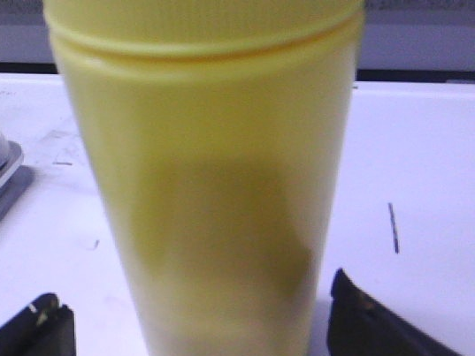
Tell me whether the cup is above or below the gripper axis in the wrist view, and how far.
up 6.1 centimetres
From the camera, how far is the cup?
7.2 centimetres
